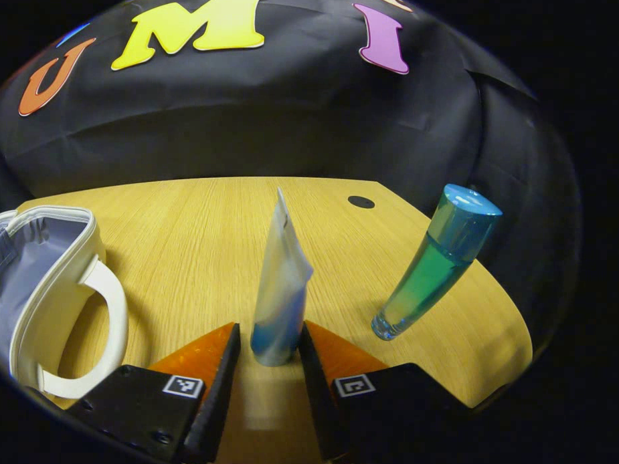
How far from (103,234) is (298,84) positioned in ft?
1.554

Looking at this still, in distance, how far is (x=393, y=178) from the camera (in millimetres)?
550

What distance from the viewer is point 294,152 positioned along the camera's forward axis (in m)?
0.439

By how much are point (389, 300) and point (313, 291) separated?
7.2 centimetres

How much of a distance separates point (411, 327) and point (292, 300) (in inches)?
5.87

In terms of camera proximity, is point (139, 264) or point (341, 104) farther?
point (341, 104)

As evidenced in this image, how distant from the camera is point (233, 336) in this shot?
11.2 cm

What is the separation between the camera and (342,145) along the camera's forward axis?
45.5 centimetres

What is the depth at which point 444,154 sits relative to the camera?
0.548m

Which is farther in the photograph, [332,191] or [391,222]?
[332,191]

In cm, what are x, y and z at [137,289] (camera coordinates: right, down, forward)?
(-16.2, 6.4, 14.9)

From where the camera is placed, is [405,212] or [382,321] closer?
[382,321]

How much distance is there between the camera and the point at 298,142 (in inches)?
16.84

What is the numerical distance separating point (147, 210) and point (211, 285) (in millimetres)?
215

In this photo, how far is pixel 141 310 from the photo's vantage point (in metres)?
0.132

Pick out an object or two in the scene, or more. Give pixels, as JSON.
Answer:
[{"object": "squeeze tube", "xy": [282, 286]}]

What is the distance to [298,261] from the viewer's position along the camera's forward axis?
0.301ft

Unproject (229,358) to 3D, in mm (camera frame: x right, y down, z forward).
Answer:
(-39, 75, 88)
